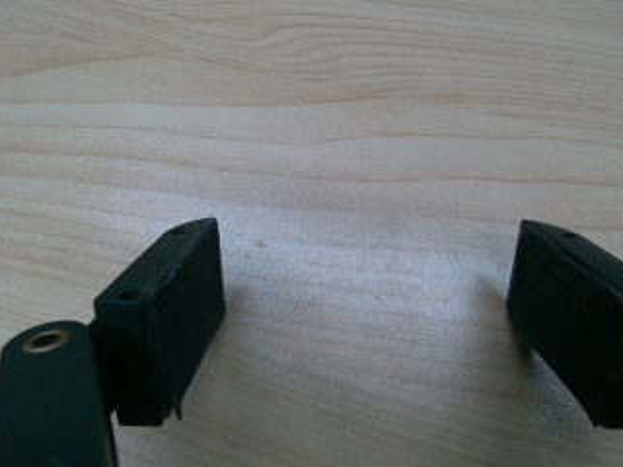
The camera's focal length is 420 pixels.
From the camera's point of view, is pixel [557, 318] more than 20 cm away? Return a boolean.
Answer: False
Which is nearer in depth, pixel [505, 366] or pixel [285, 37]? Answer in a sentence.
Answer: Pixel [505, 366] is closer.
How far is pixel [505, 366] located from pixel [285, 37]? Tell me briefly.
Answer: Somewhere around 12.7 cm.
quick check: pixel [298, 92] or pixel [162, 224] closer to cam? Answer in a sentence.
Answer: That would be pixel [162, 224].
